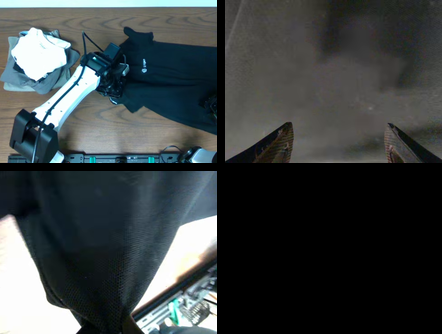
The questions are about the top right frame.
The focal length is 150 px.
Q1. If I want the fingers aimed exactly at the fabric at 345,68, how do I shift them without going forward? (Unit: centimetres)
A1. right: 0.5 and up: 3.1

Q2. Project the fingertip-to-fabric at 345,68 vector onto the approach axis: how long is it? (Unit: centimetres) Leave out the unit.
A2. 4.1

